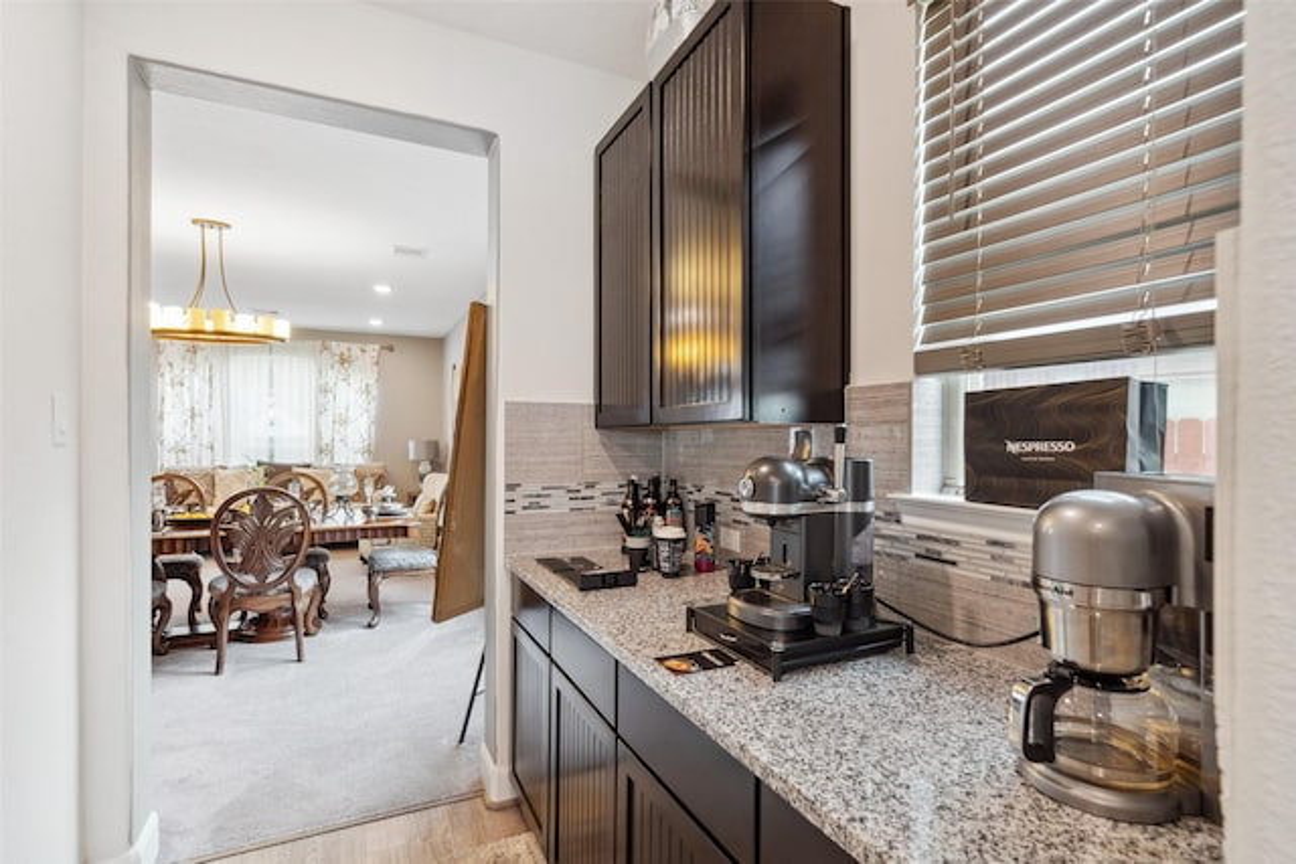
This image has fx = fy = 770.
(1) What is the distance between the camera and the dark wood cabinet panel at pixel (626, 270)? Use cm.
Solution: 195.4
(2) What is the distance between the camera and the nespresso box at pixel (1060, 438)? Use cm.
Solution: 107.2
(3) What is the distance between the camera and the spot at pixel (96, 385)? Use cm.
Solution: 167.9
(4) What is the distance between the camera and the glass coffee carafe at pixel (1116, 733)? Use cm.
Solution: 84.6
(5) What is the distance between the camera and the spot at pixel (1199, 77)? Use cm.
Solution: 94.7
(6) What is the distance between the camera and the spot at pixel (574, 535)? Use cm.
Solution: 213.9
